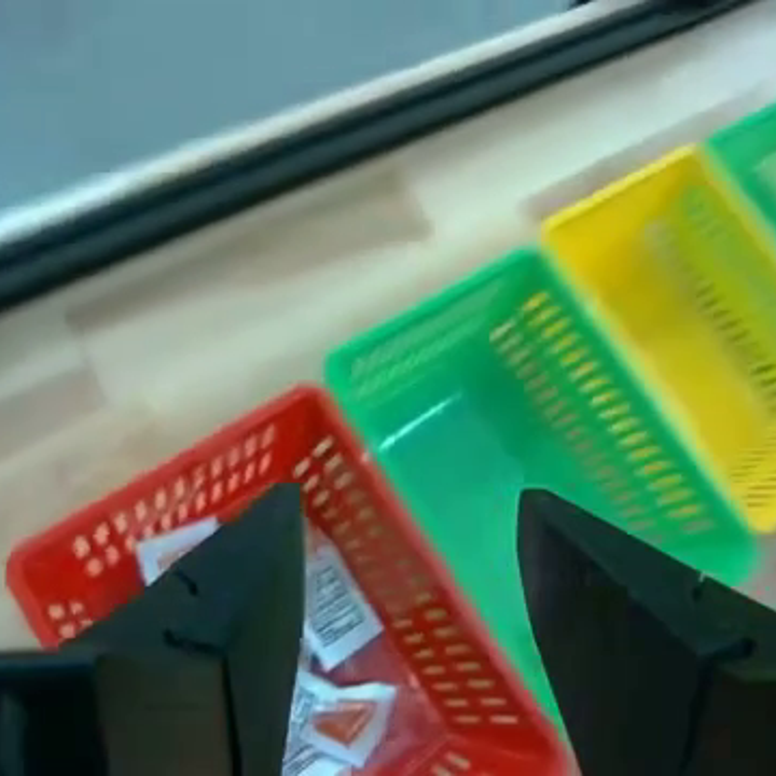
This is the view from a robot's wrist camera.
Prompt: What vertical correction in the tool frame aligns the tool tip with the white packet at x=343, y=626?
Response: 4.5in down

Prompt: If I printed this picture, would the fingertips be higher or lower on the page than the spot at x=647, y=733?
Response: higher

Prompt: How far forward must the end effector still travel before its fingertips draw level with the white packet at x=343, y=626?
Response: around 4.7in

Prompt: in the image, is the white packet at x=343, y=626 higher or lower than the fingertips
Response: lower

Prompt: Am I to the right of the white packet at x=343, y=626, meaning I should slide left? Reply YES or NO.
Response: YES

